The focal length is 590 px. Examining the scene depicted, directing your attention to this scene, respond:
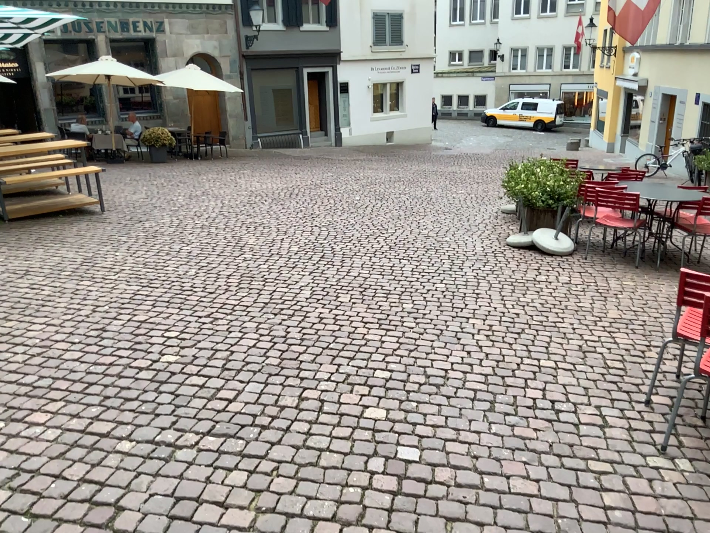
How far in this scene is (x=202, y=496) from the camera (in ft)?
7.39

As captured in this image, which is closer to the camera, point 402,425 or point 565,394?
point 402,425

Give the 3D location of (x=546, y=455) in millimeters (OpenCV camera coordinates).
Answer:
(866, 826, 2580)

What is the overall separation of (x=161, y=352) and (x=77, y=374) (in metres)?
0.48

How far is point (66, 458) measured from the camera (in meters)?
2.49

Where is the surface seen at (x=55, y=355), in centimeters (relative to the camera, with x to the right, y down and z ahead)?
(-176, 53, 352)

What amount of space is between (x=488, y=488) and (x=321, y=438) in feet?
2.52

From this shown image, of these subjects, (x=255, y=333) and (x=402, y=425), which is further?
(x=255, y=333)

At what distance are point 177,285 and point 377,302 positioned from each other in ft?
5.61

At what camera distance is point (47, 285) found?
4922 mm

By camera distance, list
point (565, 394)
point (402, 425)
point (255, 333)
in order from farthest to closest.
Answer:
point (255, 333) > point (565, 394) > point (402, 425)

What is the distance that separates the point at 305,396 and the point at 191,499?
3.10ft

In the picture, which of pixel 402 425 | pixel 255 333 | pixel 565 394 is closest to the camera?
pixel 402 425

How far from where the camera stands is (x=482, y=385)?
10.7 ft

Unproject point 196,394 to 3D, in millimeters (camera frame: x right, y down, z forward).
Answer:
(-793, 664, 3066)

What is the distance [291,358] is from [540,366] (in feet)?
4.94

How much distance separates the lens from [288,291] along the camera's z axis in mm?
4953

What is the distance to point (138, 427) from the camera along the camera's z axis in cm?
274

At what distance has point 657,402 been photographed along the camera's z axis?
311 cm

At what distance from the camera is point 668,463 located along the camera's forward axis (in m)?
2.54

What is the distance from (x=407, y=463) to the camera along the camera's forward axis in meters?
2.50

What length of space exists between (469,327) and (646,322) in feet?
4.71
